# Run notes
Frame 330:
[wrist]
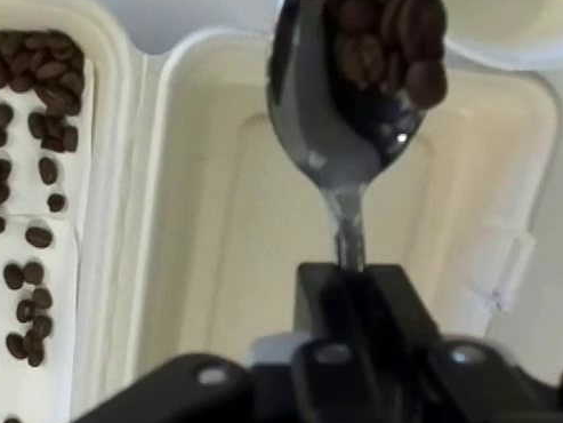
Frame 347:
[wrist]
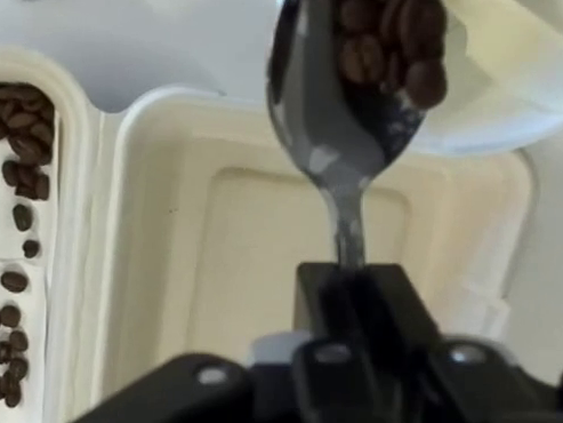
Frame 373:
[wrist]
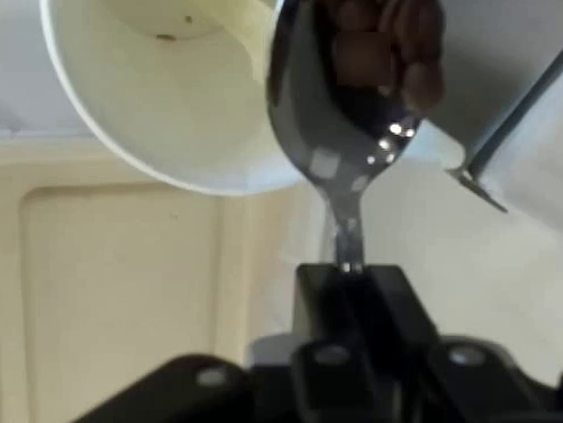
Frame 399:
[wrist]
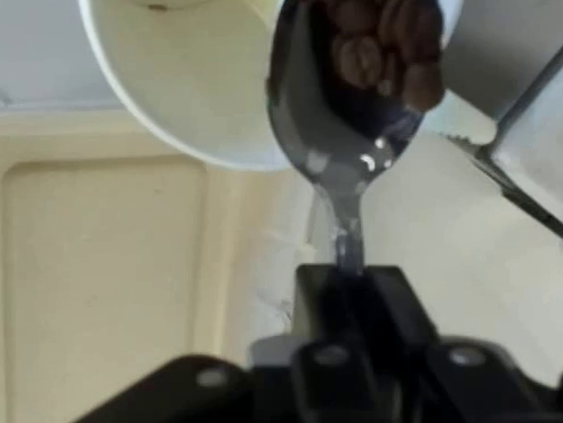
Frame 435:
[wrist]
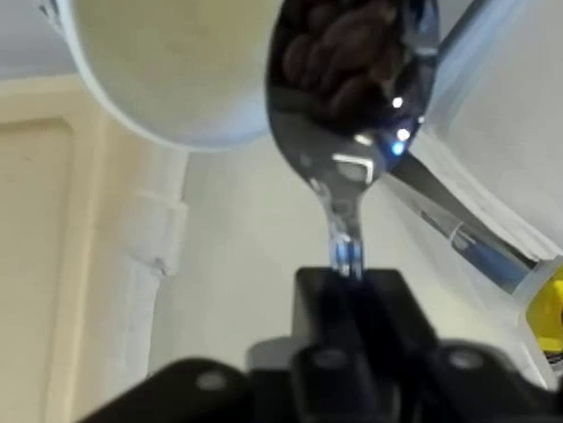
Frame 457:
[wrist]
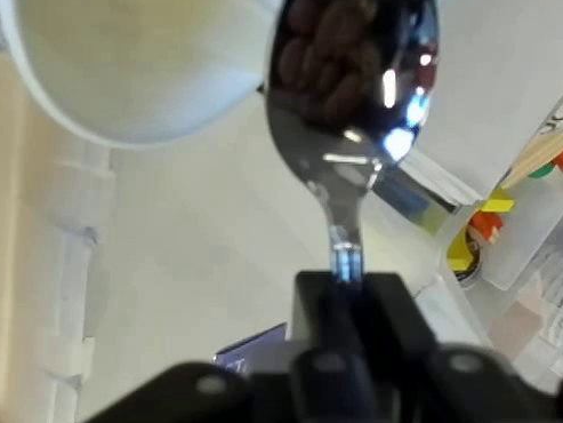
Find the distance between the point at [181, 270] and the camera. about 17.1 inches
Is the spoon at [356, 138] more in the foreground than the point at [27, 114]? yes
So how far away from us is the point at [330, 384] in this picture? about 4.7 inches
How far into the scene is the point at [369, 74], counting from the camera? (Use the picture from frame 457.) about 6.4 inches
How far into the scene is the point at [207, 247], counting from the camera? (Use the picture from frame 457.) about 17.4 inches
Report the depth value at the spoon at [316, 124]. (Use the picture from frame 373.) about 6.5 inches
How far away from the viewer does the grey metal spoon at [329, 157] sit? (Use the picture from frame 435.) about 6.6 inches
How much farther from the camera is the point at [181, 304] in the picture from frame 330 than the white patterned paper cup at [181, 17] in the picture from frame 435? 4.8 inches
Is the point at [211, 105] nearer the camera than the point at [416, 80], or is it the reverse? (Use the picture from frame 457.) the point at [416, 80]
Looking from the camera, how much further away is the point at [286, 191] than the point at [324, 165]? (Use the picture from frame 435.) about 9.4 inches
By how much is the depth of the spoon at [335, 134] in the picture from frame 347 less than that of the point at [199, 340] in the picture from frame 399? 7.5 inches
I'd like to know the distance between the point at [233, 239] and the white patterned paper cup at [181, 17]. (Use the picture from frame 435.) about 7.4 inches
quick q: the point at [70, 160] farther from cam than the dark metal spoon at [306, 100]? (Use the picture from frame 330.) yes
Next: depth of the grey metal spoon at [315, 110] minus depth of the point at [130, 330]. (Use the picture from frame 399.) about -6.9 inches
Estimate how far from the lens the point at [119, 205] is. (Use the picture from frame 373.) about 12.5 inches
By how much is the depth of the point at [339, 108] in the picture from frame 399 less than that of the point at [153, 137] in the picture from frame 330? 5.0 inches
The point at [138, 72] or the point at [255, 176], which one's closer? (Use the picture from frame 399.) the point at [138, 72]
